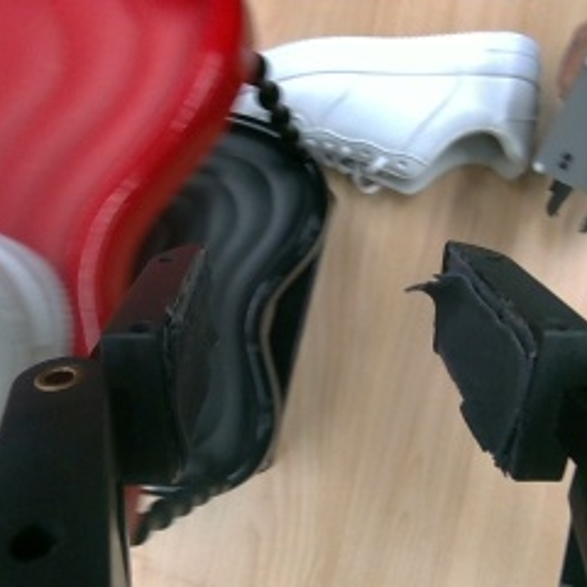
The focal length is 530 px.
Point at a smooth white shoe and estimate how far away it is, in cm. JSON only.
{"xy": [412, 106], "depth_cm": 41.3}
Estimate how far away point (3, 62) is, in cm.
20.6
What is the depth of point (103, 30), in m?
0.208
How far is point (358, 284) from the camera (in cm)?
48.8
